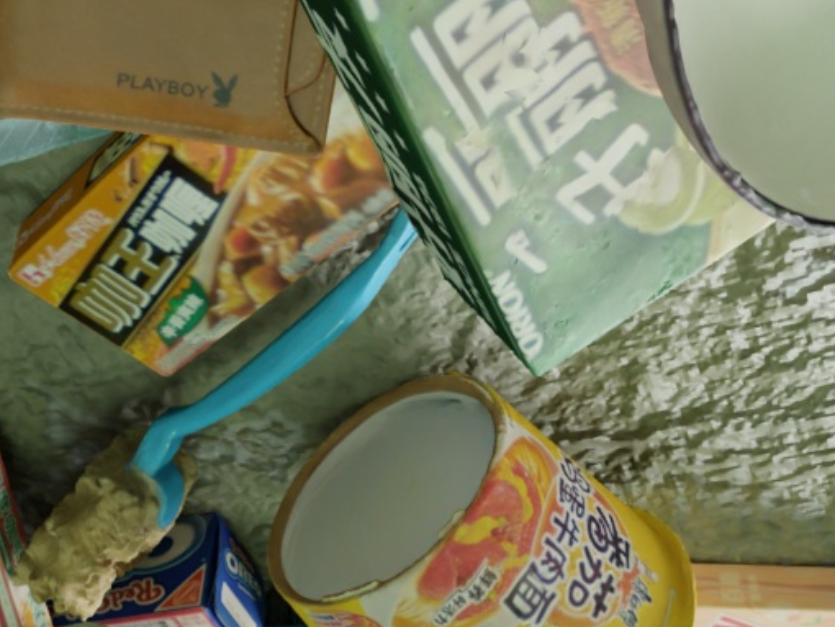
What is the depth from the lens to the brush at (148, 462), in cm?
56.6
